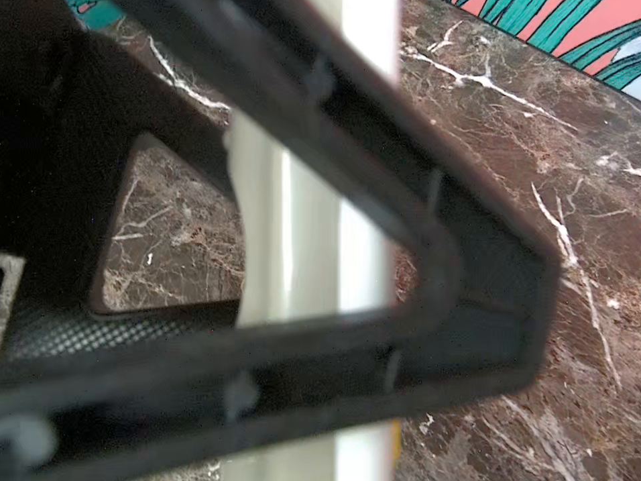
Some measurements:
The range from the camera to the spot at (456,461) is 28cm.
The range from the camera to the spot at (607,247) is 38cm.
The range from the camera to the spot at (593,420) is 30cm.
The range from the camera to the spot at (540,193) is 41cm.
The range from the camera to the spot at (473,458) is 29cm.
